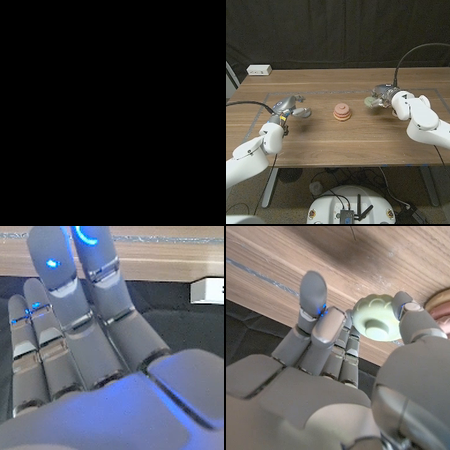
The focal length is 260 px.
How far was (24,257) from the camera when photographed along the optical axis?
0.436 m

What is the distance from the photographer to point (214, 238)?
0.370 m

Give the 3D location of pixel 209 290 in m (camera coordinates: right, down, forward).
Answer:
(0.198, -0.094, 0.595)

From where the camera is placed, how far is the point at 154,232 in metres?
0.343

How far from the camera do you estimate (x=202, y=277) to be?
1.938 feet

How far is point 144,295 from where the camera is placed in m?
0.639

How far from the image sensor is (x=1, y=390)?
0.573 metres

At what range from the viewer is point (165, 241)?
0.374 meters

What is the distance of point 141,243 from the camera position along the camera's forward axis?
381 mm

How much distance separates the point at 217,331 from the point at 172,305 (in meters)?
0.118

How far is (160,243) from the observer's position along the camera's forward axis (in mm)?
383

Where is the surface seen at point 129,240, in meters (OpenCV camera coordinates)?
(0.022, -0.125, 0.369)

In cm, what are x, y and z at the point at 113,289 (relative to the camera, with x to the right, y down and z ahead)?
(0.0, -2.1, 12.0)
